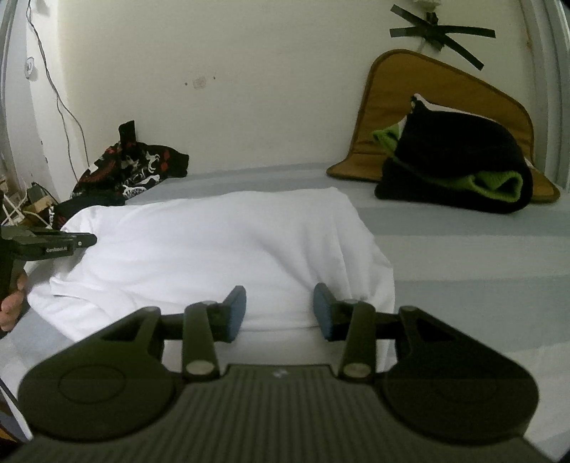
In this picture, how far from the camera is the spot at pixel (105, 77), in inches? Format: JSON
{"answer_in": 19.1}
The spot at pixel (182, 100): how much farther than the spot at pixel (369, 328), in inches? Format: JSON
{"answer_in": 16.2}
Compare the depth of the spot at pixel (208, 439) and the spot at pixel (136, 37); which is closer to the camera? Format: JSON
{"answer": "spot at pixel (208, 439)"}
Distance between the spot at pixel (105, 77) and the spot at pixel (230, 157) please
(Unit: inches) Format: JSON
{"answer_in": 17.9}
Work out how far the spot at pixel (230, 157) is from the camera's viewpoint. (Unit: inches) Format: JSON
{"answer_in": 21.3}
